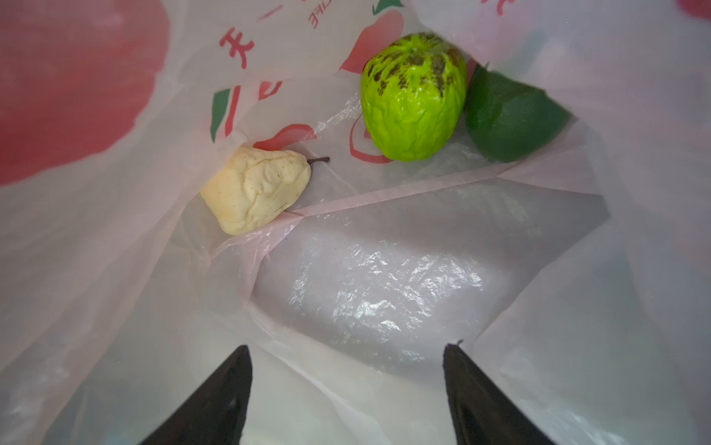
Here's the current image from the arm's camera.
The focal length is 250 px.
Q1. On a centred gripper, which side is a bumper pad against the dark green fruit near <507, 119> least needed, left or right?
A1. left

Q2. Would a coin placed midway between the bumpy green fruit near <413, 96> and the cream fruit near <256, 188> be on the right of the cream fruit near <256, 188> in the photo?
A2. yes

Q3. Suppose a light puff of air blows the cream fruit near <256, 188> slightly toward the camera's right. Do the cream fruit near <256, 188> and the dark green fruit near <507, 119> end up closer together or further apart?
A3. closer together

